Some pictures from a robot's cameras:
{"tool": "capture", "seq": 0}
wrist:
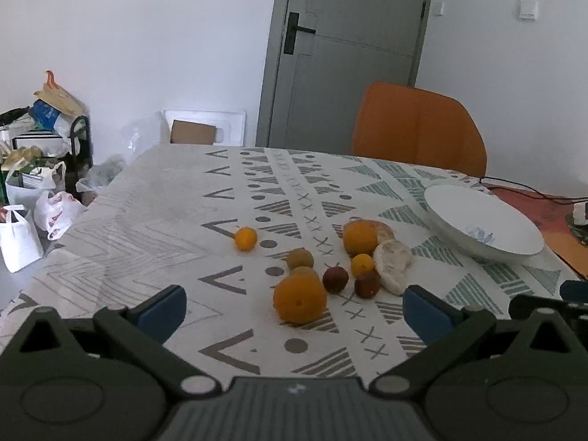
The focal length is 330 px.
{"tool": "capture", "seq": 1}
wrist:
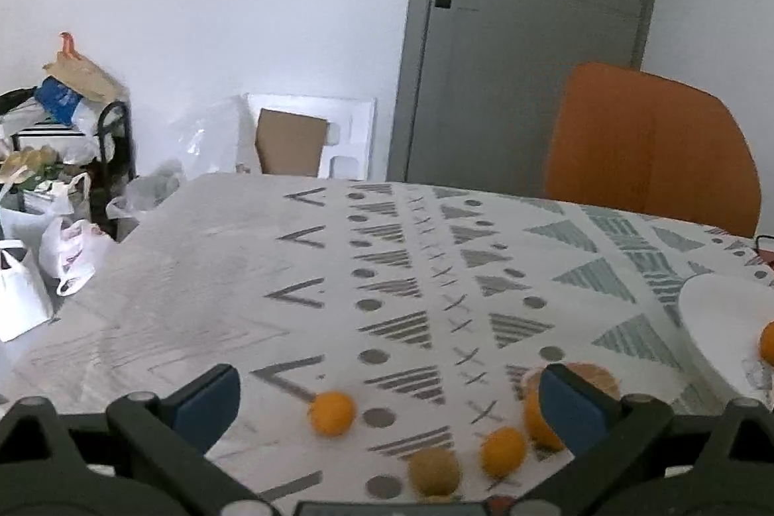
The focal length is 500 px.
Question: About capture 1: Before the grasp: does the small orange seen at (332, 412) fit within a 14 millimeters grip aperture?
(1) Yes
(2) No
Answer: 2

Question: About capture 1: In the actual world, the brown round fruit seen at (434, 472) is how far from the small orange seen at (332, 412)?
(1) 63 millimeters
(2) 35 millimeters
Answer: 1

